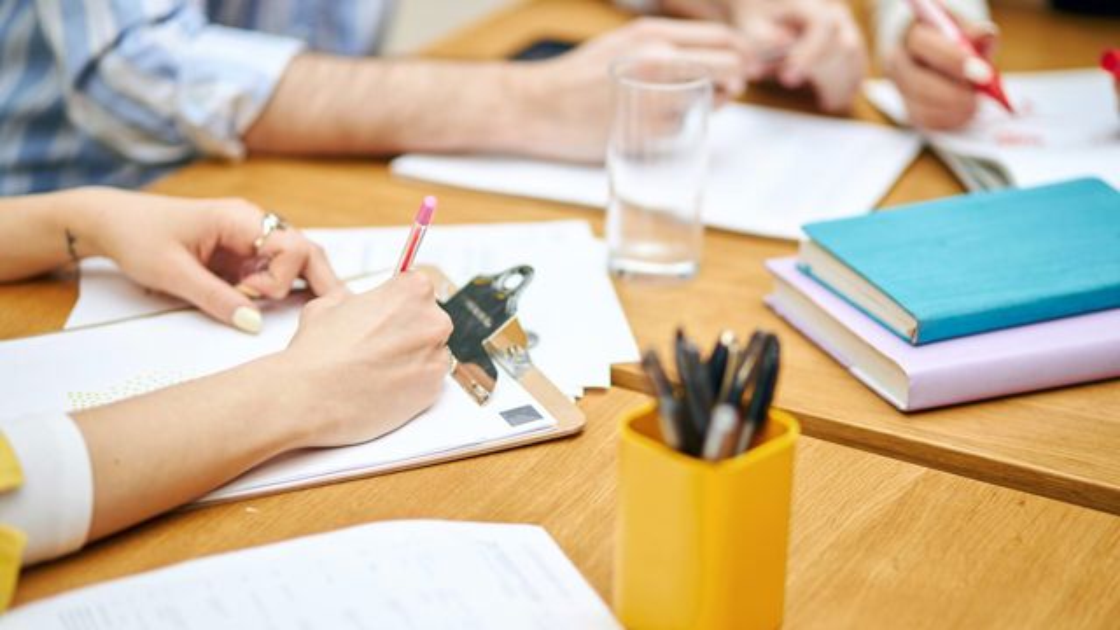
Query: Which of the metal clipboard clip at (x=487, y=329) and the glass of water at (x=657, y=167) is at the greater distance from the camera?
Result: the glass of water
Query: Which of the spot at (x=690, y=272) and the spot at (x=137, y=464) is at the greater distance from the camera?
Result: the spot at (x=690, y=272)
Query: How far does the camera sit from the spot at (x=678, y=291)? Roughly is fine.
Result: 113 centimeters
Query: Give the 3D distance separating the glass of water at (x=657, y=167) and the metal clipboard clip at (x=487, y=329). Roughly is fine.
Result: 24 centimeters
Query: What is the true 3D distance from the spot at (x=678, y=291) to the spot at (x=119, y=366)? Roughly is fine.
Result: 32 centimeters
